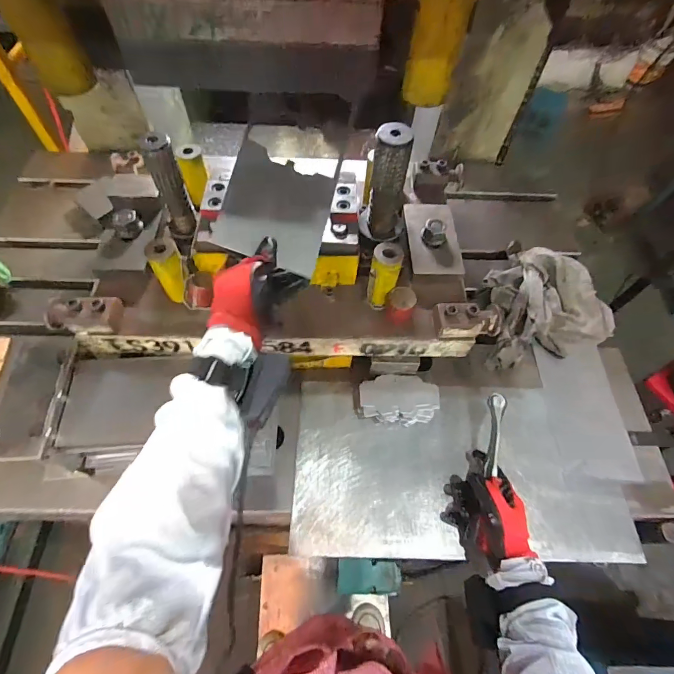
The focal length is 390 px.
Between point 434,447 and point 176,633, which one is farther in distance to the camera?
point 434,447

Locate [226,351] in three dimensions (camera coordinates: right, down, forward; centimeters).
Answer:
(-10.4, 1.3, 36.4)

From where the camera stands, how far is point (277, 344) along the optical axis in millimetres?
573

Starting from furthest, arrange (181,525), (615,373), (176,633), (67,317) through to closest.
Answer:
(615,373)
(67,317)
(181,525)
(176,633)

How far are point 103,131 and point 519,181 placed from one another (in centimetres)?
104.7

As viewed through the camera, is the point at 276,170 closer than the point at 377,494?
Yes

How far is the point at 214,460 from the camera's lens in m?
0.332

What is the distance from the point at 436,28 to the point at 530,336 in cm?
54.0

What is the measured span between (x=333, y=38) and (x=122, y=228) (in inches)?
17.43

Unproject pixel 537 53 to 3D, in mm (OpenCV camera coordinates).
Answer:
(398, -564, 769)

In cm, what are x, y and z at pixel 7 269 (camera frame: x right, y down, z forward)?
(-58.3, -12.0, 68.5)

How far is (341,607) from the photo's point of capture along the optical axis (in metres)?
1.189

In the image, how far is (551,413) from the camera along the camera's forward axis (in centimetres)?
66.7

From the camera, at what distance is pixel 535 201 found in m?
0.956

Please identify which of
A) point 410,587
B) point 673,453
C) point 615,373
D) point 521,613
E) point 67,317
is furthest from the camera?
point 410,587

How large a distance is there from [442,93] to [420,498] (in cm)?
51.7

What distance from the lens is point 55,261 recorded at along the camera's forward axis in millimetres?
749

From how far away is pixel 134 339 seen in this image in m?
0.560

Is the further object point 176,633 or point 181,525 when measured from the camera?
point 181,525

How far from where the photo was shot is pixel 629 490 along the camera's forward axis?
60.5cm

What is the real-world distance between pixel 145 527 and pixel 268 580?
44.70 inches

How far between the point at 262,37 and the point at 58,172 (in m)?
0.960

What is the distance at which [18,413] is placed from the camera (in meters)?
0.485
